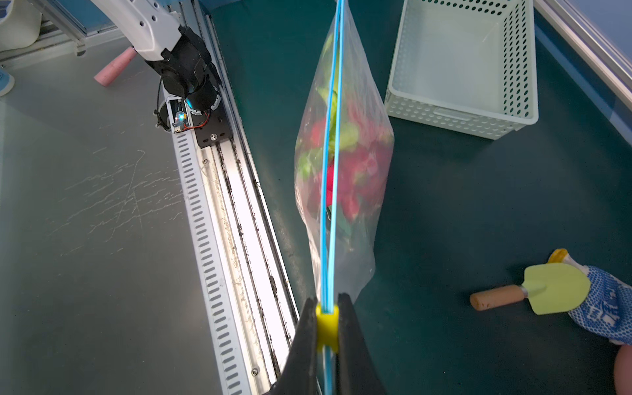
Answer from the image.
Is the spot at pixel <410, 379> farther from the camera than the spot at pixel <429, 183>, or is it the other way around?
Answer:
The spot at pixel <429, 183>
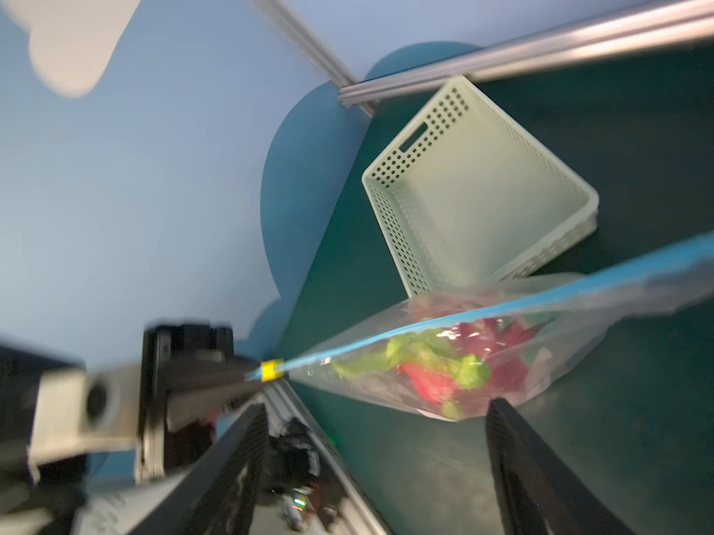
Is the spot at pixel <614, 169> farther from the camera than the spot at pixel <265, 94>, or is it the other way around?
Answer:
The spot at pixel <265, 94>
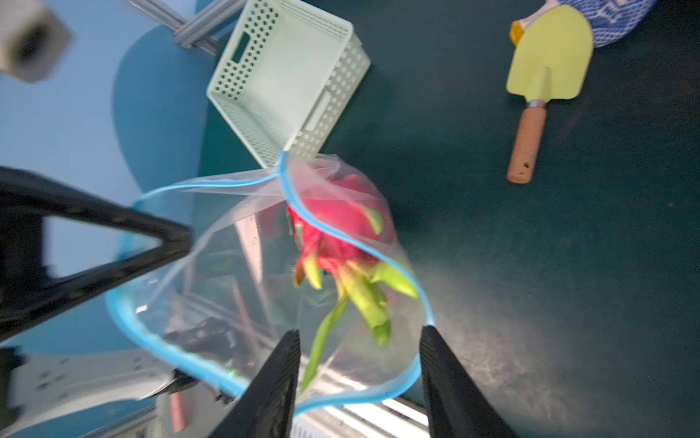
Is the spot at pixel <576, 188> farther from the camera than the spot at pixel <171, 80>, or is it the other way around?
Answer:
The spot at pixel <171, 80>
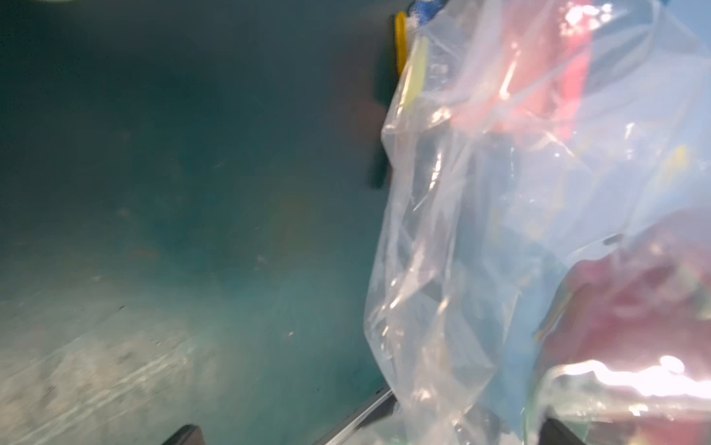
Is the spot at pixel <298, 104> farther from the camera than the spot at pixel <344, 365>, or is it the other way around?
Answer:
The spot at pixel <344, 365>
